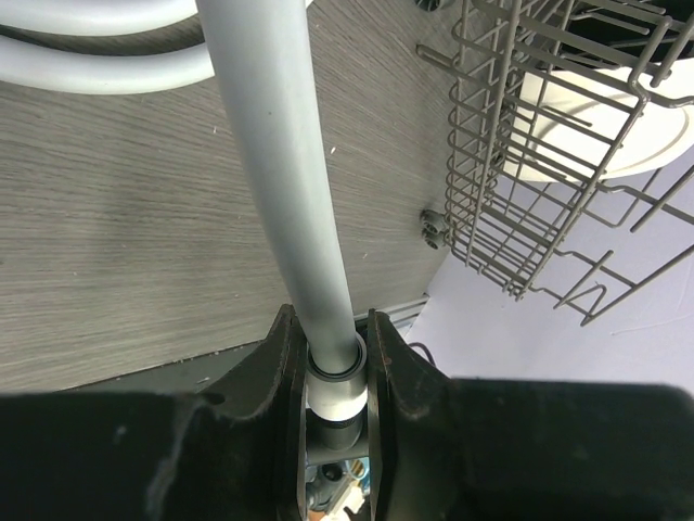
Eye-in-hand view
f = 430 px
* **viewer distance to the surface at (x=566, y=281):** 75 cm
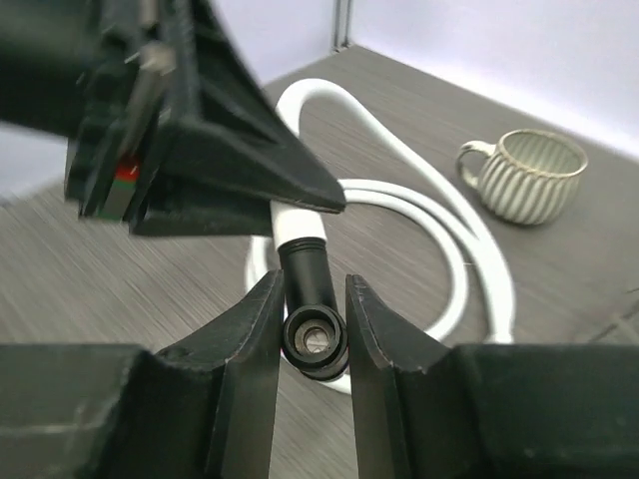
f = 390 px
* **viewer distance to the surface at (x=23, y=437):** 3 cm
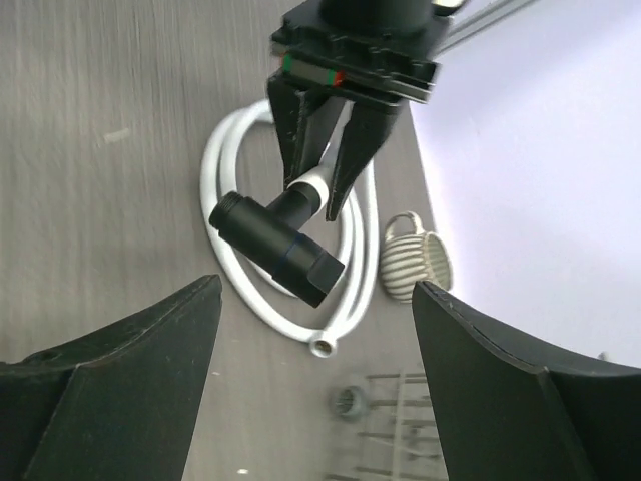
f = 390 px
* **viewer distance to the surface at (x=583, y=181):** 64 cm
